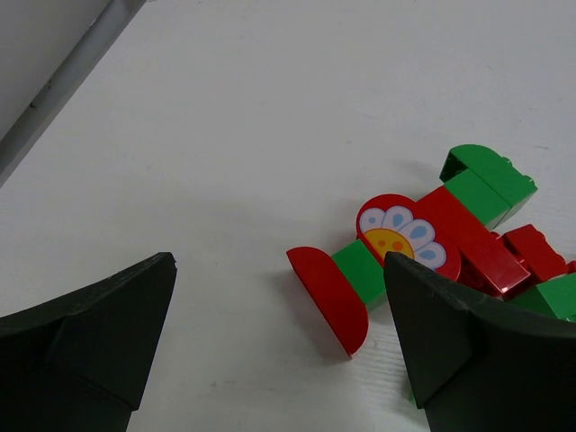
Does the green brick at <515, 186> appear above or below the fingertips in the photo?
above
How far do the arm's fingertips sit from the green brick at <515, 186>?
0.140 m
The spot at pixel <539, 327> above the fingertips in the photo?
no
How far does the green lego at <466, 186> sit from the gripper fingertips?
0.119 m
